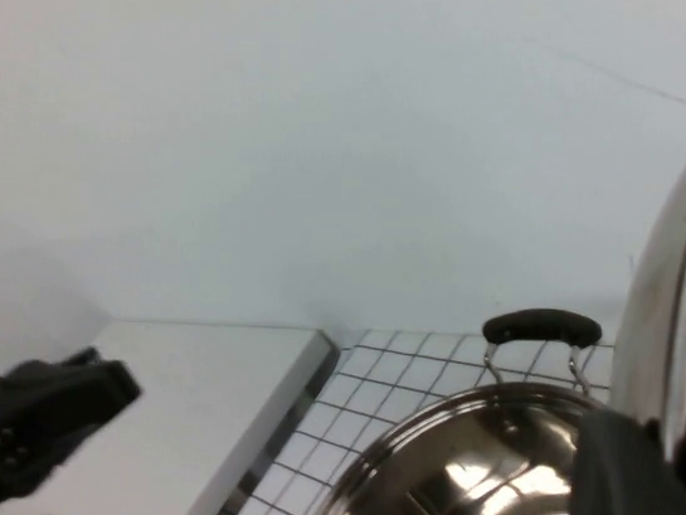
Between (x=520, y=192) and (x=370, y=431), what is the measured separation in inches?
11.77

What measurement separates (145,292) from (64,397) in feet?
2.55

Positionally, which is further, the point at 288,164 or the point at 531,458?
the point at 288,164

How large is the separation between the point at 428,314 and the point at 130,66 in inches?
14.18

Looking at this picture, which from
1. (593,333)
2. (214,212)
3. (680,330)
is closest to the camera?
(680,330)

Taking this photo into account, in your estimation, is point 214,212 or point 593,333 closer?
point 593,333

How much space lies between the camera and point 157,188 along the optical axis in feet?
2.74

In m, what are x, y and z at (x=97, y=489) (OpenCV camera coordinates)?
(-0.301, 0.284, 0.941)

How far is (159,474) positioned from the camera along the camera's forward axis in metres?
0.89

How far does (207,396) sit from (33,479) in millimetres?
624

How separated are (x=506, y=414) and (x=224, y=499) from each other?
446mm

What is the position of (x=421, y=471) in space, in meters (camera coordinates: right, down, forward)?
(0.051, 0.140, 0.501)

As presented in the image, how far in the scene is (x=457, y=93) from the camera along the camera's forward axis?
1.645ft

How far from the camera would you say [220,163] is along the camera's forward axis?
2.389ft

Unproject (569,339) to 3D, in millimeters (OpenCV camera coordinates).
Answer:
(133, 48, 452)

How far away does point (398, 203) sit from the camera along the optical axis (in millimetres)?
633

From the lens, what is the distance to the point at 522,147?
50.9 cm

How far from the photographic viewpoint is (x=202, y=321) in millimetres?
1067

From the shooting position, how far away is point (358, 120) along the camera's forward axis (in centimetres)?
57.6

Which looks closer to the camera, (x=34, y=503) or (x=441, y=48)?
(x=441, y=48)

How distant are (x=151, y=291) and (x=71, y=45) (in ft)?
1.45

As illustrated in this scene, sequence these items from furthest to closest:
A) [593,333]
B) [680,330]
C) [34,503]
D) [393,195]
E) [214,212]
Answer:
1. [34,503]
2. [214,212]
3. [393,195]
4. [593,333]
5. [680,330]

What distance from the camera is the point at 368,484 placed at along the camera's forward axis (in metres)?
0.49
